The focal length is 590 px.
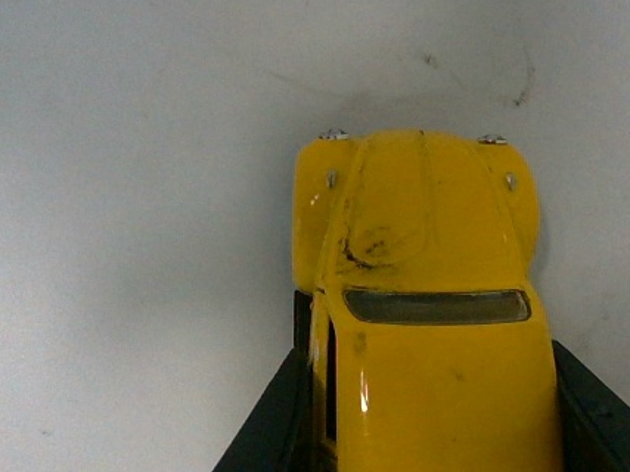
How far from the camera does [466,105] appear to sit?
12.7cm

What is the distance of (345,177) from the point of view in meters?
0.099

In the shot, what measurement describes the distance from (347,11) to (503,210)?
5.9 cm

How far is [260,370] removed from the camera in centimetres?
11.4

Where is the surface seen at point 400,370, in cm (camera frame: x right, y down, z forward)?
(1.2, 1.8, 7.9)

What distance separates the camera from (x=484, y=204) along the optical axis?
96 mm

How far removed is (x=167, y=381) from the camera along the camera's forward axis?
113 millimetres

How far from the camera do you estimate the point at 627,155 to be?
0.424ft

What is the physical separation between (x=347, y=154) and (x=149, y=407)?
0.061 meters

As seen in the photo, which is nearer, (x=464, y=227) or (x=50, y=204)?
(x=464, y=227)

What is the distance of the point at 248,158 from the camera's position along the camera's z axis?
4.69 inches

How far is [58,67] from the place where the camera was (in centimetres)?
12.0

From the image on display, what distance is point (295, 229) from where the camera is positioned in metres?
0.100

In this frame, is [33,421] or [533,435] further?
[33,421]

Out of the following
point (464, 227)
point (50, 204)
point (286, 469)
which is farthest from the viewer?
point (50, 204)

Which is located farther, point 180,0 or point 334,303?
point 180,0

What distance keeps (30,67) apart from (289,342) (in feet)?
0.247

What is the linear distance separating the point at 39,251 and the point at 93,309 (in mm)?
15

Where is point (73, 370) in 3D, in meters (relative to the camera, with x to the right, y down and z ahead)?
(-0.046, 0.026, 0.113)

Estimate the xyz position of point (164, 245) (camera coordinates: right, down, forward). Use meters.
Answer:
(-0.029, 0.002, 0.116)

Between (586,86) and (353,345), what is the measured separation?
90mm

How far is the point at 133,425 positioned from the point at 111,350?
0.048ft

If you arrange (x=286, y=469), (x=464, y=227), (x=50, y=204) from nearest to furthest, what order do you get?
(x=286, y=469)
(x=464, y=227)
(x=50, y=204)
